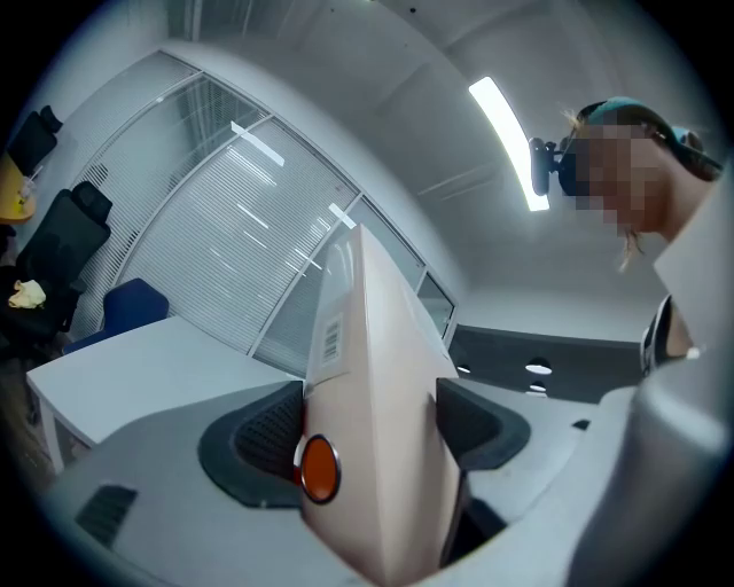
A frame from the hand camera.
more distant: pixel (312, 237) or pixel (364, 180): Pixel (364, 180)
pixel (288, 178) range from camera: 3.7 ft
pixel (465, 329) depth: 7.4 ft
pixel (267, 197) depth: 3.4 ft
pixel (447, 164) camera distance: 5.9 ft
